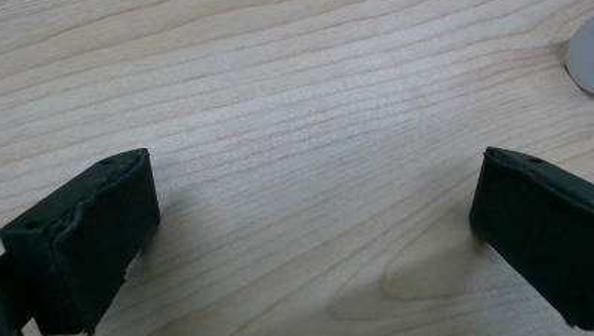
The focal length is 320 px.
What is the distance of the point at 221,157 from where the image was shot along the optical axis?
0.333 feet

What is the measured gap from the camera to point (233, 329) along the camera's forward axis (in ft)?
0.273

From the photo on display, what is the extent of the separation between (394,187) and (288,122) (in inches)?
1.57

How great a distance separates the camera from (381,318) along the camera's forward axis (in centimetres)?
8.5

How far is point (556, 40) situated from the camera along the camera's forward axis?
0.404 feet

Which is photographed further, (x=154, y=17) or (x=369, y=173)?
(x=154, y=17)

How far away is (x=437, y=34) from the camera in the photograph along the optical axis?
12.3cm

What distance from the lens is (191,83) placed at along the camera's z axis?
0.112 m

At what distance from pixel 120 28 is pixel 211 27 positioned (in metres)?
0.034

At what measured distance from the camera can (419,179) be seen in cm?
10.0

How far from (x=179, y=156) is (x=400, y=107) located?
7.5cm

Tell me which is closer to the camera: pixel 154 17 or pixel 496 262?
pixel 496 262

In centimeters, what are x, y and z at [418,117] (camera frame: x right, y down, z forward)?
(4.1, -1.7, 10.9)

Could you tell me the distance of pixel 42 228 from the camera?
51 mm

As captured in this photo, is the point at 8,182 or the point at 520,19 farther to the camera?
the point at 520,19

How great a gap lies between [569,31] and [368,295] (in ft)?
0.420

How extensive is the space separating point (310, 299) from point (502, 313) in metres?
0.052

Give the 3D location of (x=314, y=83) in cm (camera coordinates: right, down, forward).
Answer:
(0.6, -3.0, 11.3)

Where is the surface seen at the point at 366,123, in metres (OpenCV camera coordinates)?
(0.023, -0.015, 0.107)

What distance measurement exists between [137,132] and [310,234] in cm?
6.5

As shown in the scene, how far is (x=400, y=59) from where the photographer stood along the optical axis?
118 mm
